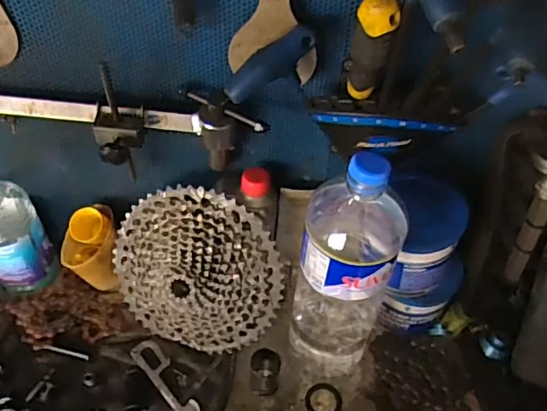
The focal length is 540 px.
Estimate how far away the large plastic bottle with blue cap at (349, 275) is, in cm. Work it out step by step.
Edge pixels: (381, 155), (308, 357)
Physical size ≈ 21.1 cm
Size in the image = √((381 − 308)² + (357 − 155)²) = 215 px
Distance = focal length × physical size ÷ size in the image = 540 × 21.1 ÷ 215 = 53.0 cm
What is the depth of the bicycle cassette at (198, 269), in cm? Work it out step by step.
Edge pixels: (114, 269), (283, 269)
Physical size ≈ 18.3 cm
Size in the image = 283 − 114 = 169 px
Distance = focal length × physical size ÷ size in the image = 540 × 18.3 ÷ 169 = 58.5 cm
